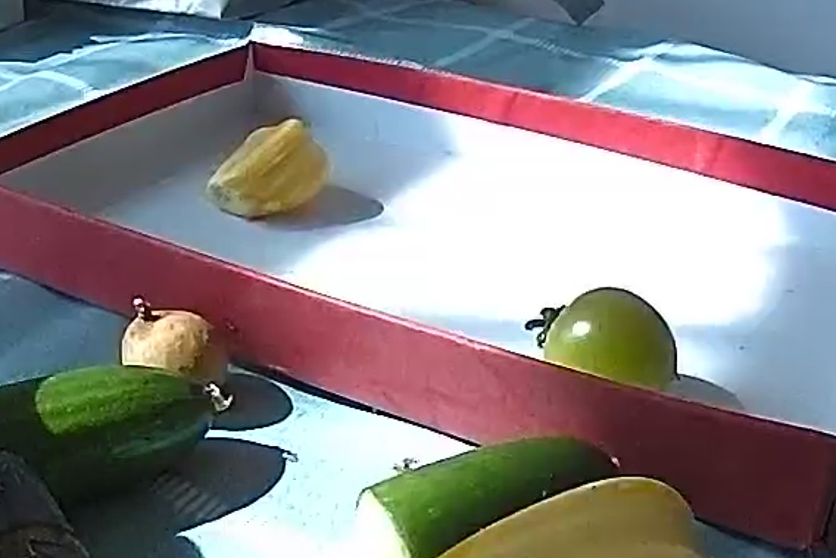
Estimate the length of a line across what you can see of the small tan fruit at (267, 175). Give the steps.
Real size ~ 4.1 cm
Edges: (221, 207), (315, 143)
Apparent size = sqrt((315 - 221)**2 + (207 - 143)**2) = 114 px
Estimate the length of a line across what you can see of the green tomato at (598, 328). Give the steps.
Real size ~ 3.9 cm
Edges: (543, 312), (676, 352)
Apparent size = sqrt((676 - 543)**2 + (352 - 312)**2) = 139 px
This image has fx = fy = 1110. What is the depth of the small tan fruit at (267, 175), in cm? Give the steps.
Depth = focal length * real size / apparent size = 1110 * 4.1 / 114 = 39.9 cm
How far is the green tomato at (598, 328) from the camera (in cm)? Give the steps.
Depth = focal length * real size / apparent size = 1110 * 3.9 / 139 = 31.1 cm
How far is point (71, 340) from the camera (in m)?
0.32
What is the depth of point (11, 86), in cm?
51.2
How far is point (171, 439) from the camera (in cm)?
26.2
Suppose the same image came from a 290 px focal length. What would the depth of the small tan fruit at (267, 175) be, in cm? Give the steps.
Depth = focal length * real size / apparent size = 290 * 4.1 / 114 = 10.4 cm
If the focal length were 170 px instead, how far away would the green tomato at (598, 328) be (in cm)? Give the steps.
Depth = focal length * real size / apparent size = 170 * 3.9 / 139 = 4.8 cm
